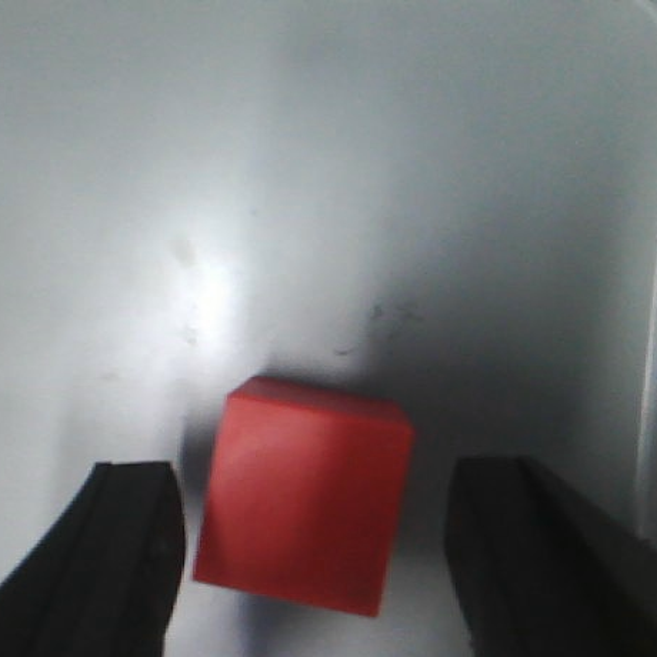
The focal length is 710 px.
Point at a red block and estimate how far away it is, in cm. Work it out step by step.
Pixel: (304, 494)
Edge pixels: (208, 474), (399, 513)
Size in the image = √((399 - 208)² + (513 - 474)²) = 195 px
True size ≈ 3.4 cm
Depth = focal length × true size / size in the image = 710 × 3.4 / 195 = 12.4 cm
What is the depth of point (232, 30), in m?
0.160
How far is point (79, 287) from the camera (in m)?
0.163
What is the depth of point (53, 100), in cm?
16.3
